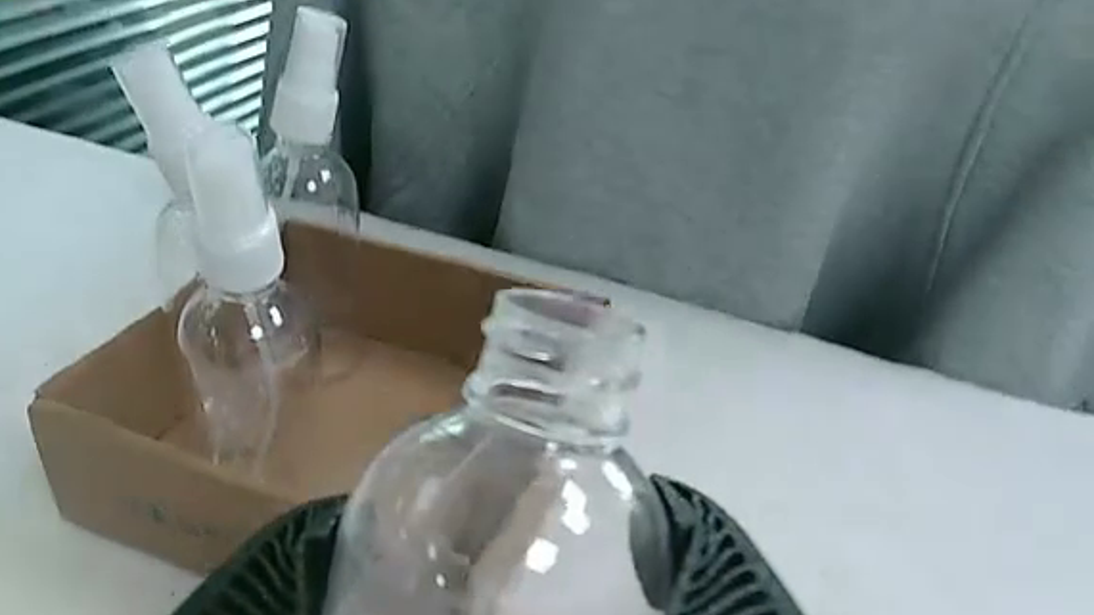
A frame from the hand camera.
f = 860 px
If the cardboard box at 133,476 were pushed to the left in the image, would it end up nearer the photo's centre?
no

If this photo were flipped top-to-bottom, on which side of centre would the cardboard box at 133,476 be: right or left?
left

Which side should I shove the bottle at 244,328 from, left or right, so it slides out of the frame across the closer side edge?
right

